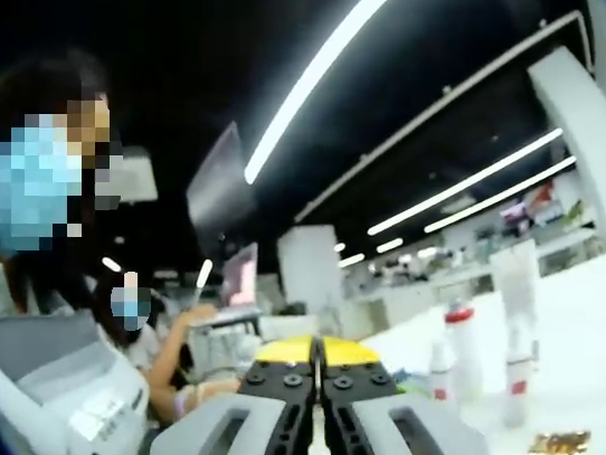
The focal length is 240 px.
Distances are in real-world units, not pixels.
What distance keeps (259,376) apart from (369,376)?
0.124ft

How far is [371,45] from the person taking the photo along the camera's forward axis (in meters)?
1.723

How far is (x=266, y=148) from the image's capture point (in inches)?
102.14

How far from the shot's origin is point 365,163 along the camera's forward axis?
3.364 metres

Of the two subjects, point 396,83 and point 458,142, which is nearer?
point 396,83

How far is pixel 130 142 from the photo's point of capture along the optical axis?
7.270ft

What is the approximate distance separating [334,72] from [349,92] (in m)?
0.343

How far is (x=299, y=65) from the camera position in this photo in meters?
1.919

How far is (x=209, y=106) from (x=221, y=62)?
0.570 metres

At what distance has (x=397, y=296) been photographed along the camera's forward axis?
304.8 centimetres

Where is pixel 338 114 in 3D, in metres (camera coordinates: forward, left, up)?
(2.667, -0.411, 1.393)

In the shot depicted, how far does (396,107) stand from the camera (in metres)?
2.552

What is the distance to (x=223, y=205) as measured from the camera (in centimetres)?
96.8

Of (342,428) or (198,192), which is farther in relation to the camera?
(198,192)

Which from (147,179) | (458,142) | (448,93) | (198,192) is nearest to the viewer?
(198,192)

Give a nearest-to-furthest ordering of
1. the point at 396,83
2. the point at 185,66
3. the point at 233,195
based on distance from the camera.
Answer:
1. the point at 233,195
2. the point at 185,66
3. the point at 396,83

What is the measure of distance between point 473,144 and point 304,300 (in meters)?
4.216

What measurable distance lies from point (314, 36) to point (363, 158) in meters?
1.987

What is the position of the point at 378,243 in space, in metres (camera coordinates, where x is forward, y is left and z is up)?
(5.596, -1.839, -0.379)

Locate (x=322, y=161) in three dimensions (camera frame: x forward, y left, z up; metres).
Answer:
(3.584, -0.294, 1.026)

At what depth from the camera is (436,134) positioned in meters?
2.924

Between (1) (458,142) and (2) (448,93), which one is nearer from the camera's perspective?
(2) (448,93)

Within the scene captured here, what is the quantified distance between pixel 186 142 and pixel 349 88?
6.618ft
